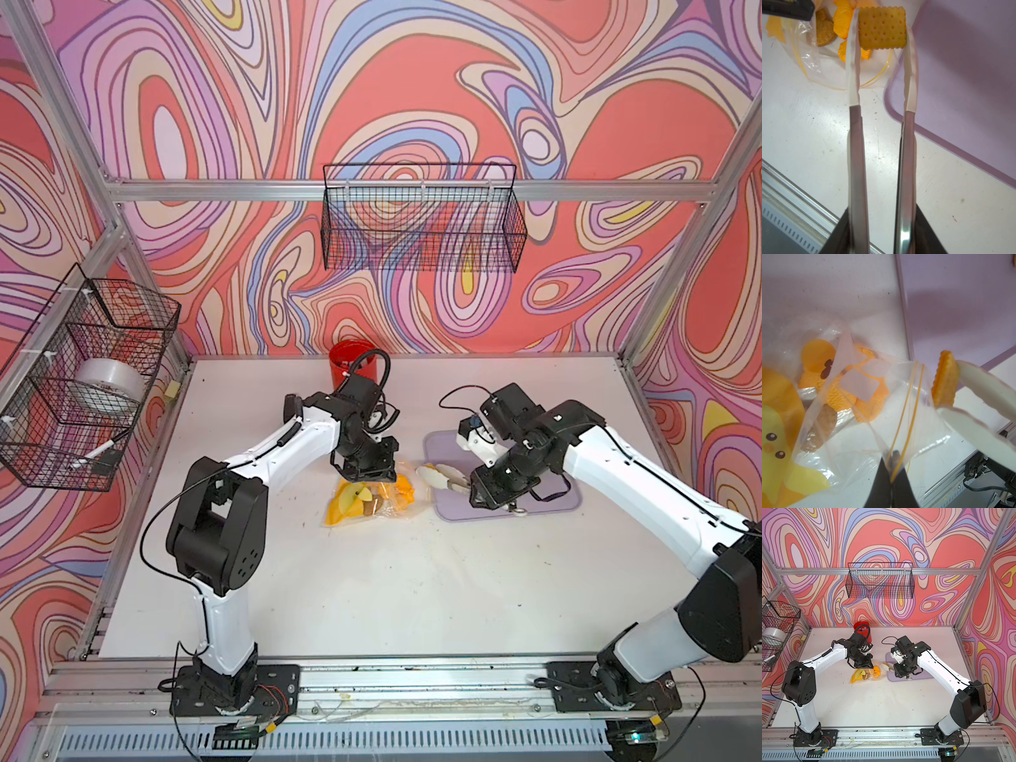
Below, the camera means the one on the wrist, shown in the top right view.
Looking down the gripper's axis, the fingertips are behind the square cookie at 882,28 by 0.09 m.
